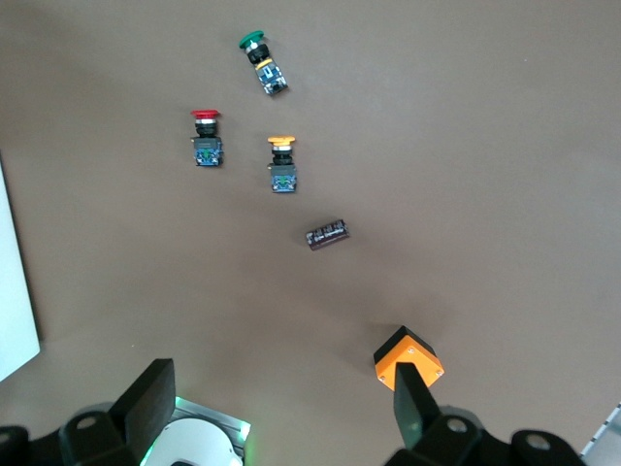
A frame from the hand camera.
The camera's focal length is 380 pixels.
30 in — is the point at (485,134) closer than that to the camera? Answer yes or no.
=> yes
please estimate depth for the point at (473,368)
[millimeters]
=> Depth: 642 mm.
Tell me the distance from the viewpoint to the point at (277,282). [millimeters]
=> Close to 614 mm.
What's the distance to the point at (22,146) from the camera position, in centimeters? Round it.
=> The point at (22,146) sits about 57 cm away.
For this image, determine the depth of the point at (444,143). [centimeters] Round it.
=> That's 54 cm.
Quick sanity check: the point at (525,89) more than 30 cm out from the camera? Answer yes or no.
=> yes
